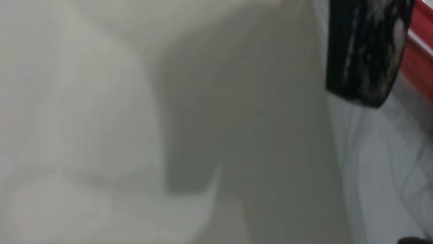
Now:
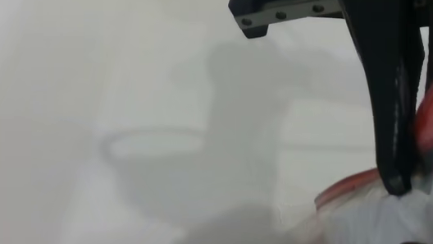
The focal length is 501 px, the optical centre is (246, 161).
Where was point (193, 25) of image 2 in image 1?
out of view
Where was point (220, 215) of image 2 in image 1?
[173, 7]
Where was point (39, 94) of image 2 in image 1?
out of view
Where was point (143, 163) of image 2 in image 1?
out of view
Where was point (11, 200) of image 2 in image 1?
out of view
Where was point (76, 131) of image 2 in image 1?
out of view
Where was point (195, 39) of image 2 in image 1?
out of view
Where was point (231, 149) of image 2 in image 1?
out of view
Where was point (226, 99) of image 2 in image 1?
out of view
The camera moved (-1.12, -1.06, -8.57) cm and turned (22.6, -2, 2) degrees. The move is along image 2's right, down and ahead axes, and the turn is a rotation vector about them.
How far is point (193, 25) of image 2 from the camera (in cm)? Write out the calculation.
Match in image 1: out of view, so can't triangulate
Estimated depth ≈ 47.7 cm
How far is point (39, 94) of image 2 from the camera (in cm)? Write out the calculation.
Match in image 1: out of view, so can't triangulate
Estimated depth ≈ 39.6 cm
